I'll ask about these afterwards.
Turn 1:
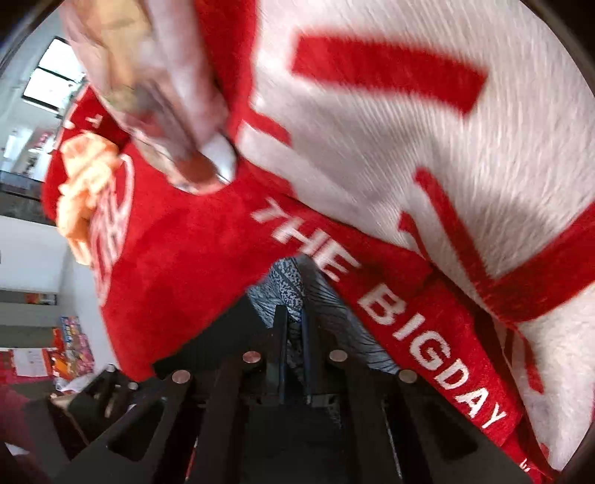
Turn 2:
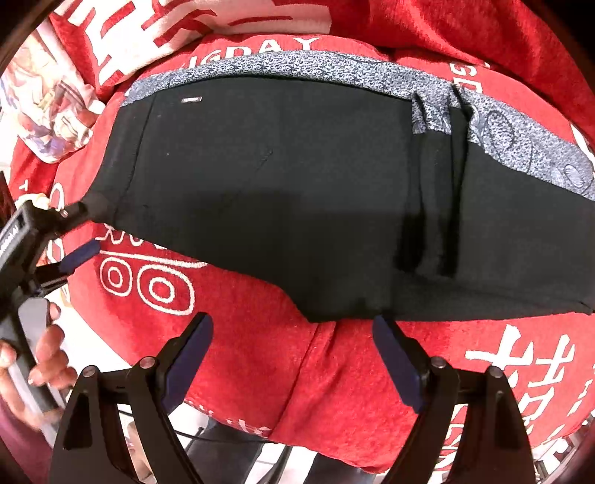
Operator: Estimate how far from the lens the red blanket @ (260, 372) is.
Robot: The camera is separated from the red blanket @ (260, 372) by 18.3 centimeters.
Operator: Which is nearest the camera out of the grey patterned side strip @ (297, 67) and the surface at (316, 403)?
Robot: Between the surface at (316, 403) and the grey patterned side strip @ (297, 67), the nearer to the camera turns out to be the grey patterned side strip @ (297, 67).
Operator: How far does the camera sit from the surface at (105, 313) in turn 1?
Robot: Looking through the camera, the surface at (105, 313) in turn 1 is about 27.8 centimeters away.
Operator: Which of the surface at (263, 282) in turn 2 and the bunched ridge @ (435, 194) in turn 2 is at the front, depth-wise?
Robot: Checking the surface at (263, 282) in turn 2 against the bunched ridge @ (435, 194) in turn 2, the one with less depth is the bunched ridge @ (435, 194) in turn 2.
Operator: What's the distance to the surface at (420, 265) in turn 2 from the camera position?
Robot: The image puts the surface at (420, 265) in turn 2 at a depth of 13.6 centimeters.
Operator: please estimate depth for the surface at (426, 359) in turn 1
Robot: The camera sees the surface at (426, 359) in turn 1 at a depth of 12.8 centimeters.
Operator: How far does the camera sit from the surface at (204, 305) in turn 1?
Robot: The surface at (204, 305) in turn 1 lies at roughly 20.3 centimeters from the camera.
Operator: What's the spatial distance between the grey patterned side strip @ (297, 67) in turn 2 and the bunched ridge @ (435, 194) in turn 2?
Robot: A straight line from the grey patterned side strip @ (297, 67) in turn 2 to the bunched ridge @ (435, 194) in turn 2 would be 14.1 centimeters long.
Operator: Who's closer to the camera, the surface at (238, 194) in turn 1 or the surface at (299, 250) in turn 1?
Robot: Of the surface at (299, 250) in turn 1 and the surface at (238, 194) in turn 1, the one nearer the lens is the surface at (299, 250) in turn 1.
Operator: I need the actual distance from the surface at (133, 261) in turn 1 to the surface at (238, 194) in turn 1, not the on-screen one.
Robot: The direct distance between the surface at (133, 261) in turn 1 and the surface at (238, 194) in turn 1 works out to 19.2 centimeters.
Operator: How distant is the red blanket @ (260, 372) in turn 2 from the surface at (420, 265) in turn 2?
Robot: The 3D distance between the surface at (420, 265) in turn 2 and the red blanket @ (260, 372) in turn 2 comes to 15.6 centimeters.
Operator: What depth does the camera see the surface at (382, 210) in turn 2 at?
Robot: From the look of it, the surface at (382, 210) in turn 2 is 14.3 centimeters from the camera.
